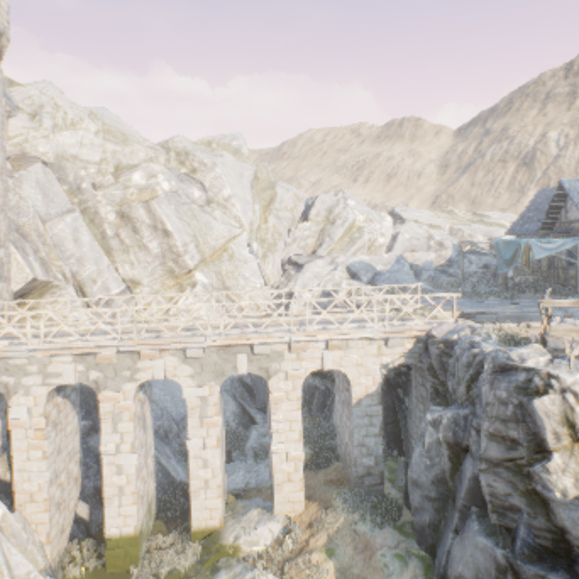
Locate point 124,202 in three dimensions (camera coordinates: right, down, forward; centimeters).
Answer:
(-1072, -578, 3534)

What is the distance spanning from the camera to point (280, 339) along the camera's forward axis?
19607 millimetres

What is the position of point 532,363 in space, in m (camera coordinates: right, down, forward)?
(6.12, 1.82, 13.61)

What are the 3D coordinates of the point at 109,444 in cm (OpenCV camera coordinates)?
(-633, 540, 1969)

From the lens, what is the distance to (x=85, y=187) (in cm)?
3418

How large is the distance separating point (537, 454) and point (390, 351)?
25.8 ft

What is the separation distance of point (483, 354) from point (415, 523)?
6237mm

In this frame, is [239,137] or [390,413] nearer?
[390,413]

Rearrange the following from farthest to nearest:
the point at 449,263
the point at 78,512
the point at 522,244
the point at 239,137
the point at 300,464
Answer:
1. the point at 239,137
2. the point at 449,263
3. the point at 522,244
4. the point at 78,512
5. the point at 300,464

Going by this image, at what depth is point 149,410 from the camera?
23.0 m

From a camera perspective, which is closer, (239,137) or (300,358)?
(300,358)

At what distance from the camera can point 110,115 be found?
136ft

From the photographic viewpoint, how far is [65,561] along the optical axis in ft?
67.7

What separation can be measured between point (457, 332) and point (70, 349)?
43.6ft

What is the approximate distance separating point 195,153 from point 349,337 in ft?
85.2

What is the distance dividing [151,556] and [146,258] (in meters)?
18.6

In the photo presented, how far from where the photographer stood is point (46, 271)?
28.2 metres

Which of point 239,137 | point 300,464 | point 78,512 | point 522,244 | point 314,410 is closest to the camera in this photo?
point 300,464

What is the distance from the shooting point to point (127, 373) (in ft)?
64.1

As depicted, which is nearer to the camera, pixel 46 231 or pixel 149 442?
pixel 149 442

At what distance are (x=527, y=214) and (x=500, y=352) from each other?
24732 mm

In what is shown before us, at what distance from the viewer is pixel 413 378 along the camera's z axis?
22.5 meters

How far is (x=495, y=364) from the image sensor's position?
14.5m
